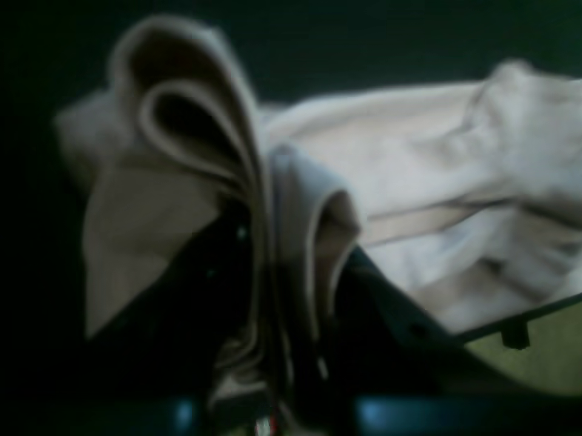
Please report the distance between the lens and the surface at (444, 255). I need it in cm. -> 23.7 centimeters or so.
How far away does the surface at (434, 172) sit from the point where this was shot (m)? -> I'd estimate 0.235 meters.
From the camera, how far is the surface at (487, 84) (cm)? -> It's roughly 25.5 centimeters from the lens.
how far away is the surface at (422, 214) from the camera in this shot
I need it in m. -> Around 0.239 meters.
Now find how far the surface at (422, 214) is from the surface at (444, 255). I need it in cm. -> About 3.3 centimeters.
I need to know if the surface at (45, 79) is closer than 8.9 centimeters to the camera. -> No
